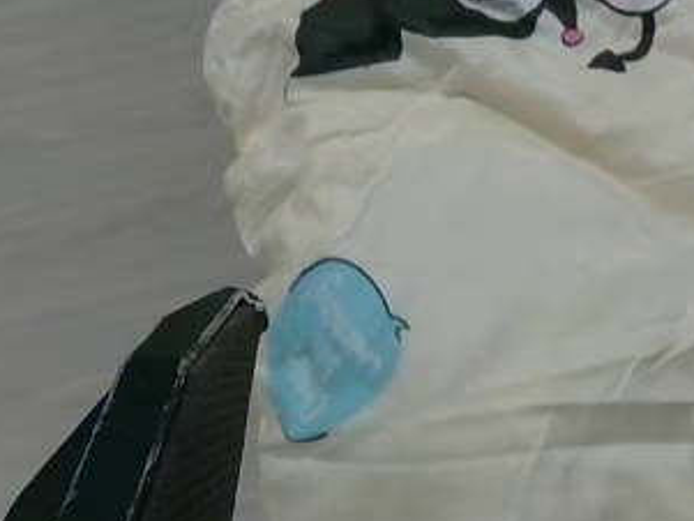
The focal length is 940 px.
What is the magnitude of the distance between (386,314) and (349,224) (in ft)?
0.179

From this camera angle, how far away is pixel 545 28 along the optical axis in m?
0.475

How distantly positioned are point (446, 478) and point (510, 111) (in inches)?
7.22

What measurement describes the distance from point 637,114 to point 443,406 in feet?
0.560

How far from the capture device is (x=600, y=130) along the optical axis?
44.6cm

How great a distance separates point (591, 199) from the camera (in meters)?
0.432

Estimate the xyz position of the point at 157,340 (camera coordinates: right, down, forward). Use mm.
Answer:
(-18, 8, 95)

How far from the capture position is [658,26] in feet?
1.517

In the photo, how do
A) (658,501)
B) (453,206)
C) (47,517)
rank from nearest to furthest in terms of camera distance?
(47,517), (658,501), (453,206)

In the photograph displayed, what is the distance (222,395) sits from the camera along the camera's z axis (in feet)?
0.322

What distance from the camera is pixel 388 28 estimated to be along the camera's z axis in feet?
1.650

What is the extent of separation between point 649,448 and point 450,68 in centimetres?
21.7

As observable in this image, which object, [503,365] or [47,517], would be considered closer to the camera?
[47,517]

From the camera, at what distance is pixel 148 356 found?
0.297ft

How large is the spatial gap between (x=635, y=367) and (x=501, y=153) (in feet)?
0.422

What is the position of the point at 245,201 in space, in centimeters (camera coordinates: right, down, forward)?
(-5.5, -3.3, 53.3)

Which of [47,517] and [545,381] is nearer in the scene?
[47,517]

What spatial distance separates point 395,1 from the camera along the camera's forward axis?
1.660 feet

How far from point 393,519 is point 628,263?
0.151 meters

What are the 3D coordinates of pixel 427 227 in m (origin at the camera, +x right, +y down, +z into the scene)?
(0.039, -0.016, 0.450)

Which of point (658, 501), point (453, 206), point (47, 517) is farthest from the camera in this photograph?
point (453, 206)

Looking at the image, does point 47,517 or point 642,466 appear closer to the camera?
point 47,517

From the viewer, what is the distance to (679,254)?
0.406m
